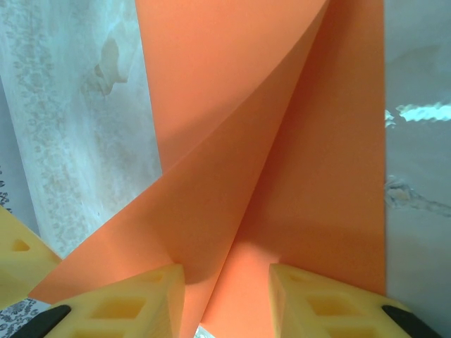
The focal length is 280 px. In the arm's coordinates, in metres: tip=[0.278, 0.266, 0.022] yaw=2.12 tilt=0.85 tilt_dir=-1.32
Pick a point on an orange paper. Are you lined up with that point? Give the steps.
Orange paper: pixel (226, 63)
Going straight down, the gripper lands at: (251, 263)
Error right in the image ≈ -0.010 m
Error up in the image ≈ 0.070 m
Image right, in the arm's axes = (cos(yaw), sin(yaw)) = (cos(2.12), sin(2.12)) = (-0.522, 0.853)
Image up, in the arm's axes = (-sin(yaw), cos(yaw)) = (-0.853, -0.522)
Move = error right × image right + error up × image up = -0.010 × (-0.522, 0.853) + 0.070 × (-0.853, -0.522) = (-0.054, -0.045) m
Goal = tip + move = (0.278, 0.266) + (-0.054, -0.045) = (0.224, 0.221) m
Distance to move = √((-0.054)² + (-0.045)²) = 0.070 m
Lined up (within 0.02 m)? 0.070 ≥ 0.02, so no
